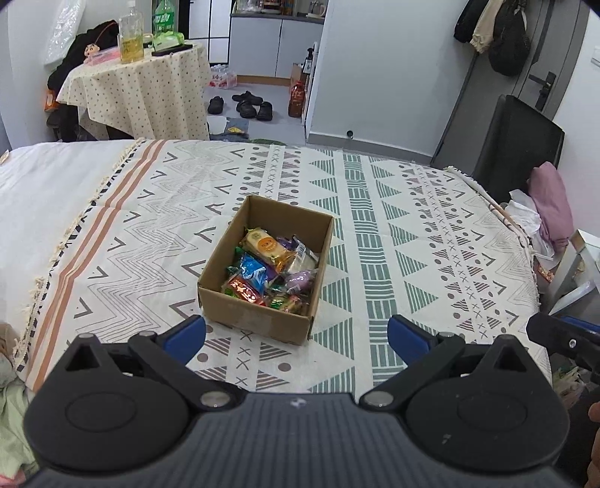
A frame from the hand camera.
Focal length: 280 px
1. Depth reading at pixel [500, 281], in centimetres?
Estimated at 52.1 centimeters.
2. At what distance from the camera does pixel [120, 197] appear, in centimetres?
The depth is 55.6 centimeters.
3. Estimate how far from the lens pixel [295, 160] is. Use centimetres.
Approximately 72.9 centimeters.
4. Estimate the true distance between pixel [295, 160] and pixel [500, 281]. Use centimetres.
Roughly 61.2 centimeters.
5. Pixel [444, 115] closer than 200 centimeters to the lens?
Yes.
6. I want to know how far pixel [107, 192] is from the camera. Use centimetres.
About 56.1 centimeters from the camera.
7. Let me know how far beyond pixel [368, 217] pixel [471, 196] sits along the viewing direction. Use centimetres.
Depth difference is 10.2 centimeters.
